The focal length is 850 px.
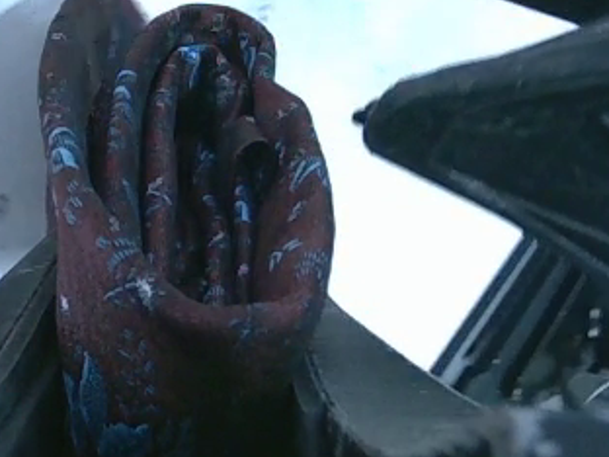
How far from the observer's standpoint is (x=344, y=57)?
303mm

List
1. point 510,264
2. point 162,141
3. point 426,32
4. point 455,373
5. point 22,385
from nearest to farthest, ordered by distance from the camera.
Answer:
1. point 22,385
2. point 162,141
3. point 426,32
4. point 455,373
5. point 510,264

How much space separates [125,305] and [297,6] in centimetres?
20.5

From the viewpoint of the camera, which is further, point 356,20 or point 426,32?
point 426,32

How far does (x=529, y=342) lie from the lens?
439 millimetres

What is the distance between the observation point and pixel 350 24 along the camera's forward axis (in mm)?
303

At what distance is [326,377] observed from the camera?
0.088 m

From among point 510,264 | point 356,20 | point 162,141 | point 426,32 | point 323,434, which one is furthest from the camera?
point 510,264

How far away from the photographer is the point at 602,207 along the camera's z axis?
144mm

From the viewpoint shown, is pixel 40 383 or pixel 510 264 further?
pixel 510 264

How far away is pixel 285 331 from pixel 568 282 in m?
0.391

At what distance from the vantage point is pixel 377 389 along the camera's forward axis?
0.084 meters

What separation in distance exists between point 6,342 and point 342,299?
9.12 inches

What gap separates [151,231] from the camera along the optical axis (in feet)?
0.371

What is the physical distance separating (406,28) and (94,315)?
0.856 ft

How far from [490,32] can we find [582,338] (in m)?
0.182

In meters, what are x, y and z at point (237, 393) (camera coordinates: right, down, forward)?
(-0.006, 0.015, 0.080)

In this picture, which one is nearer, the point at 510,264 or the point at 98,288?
the point at 98,288

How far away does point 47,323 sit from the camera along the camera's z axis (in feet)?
0.337

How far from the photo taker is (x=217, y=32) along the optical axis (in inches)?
5.41

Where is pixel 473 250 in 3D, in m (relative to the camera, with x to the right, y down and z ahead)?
(0.074, 0.009, 0.391)

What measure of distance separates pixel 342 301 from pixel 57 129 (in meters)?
0.215

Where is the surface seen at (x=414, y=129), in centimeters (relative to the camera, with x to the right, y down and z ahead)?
(1.7, -1.6, 13.9)
